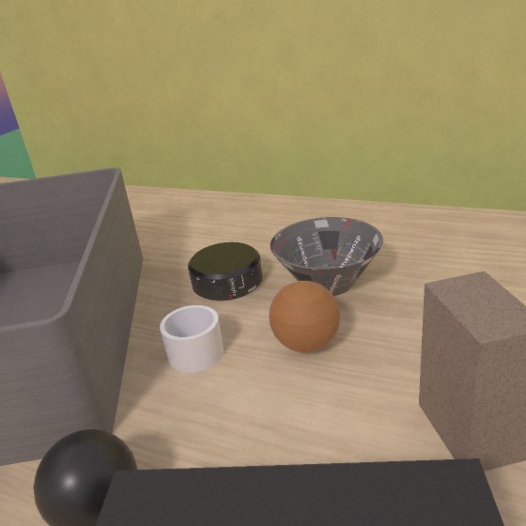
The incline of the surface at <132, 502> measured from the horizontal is 0 degrees.
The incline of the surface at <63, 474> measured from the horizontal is 33 degrees.
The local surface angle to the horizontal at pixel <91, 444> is 21 degrees.
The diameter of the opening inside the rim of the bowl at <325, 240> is 11.6 centimeters.
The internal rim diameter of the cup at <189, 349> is 4.7 centimeters.
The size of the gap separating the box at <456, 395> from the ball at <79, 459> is 22.0 centimeters.
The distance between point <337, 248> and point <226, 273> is 13.9 centimeters.
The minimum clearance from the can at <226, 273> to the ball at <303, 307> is 8.0 centimeters.
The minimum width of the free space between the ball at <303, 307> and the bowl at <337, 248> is 2.3 centimeters.
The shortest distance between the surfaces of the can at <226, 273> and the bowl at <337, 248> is 2.5 centimeters.
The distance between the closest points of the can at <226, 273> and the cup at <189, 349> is 6.1 centimeters.
